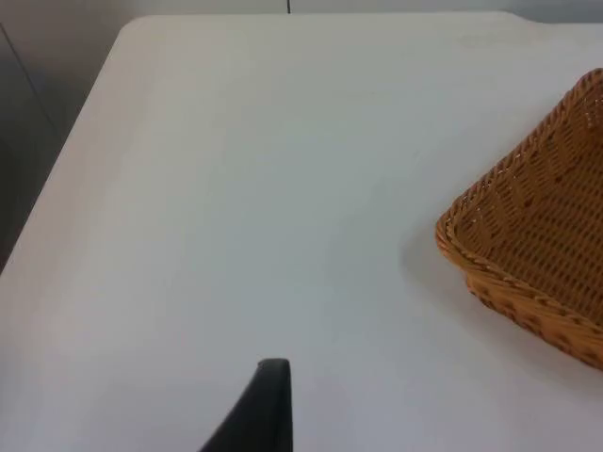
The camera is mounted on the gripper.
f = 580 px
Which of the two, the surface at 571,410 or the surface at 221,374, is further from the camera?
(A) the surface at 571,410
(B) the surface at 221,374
(B) the surface at 221,374
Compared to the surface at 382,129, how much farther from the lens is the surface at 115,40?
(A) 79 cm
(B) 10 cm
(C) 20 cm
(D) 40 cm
(C) 20 cm
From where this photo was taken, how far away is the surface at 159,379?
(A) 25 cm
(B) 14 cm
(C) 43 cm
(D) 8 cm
(C) 43 cm
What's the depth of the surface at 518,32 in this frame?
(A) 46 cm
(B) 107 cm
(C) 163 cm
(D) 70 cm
(D) 70 cm
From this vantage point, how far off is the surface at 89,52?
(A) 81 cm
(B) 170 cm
(A) 81 cm
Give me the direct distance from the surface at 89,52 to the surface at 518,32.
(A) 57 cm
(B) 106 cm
(A) 57 cm
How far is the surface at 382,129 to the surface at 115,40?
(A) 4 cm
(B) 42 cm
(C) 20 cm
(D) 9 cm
(B) 42 cm
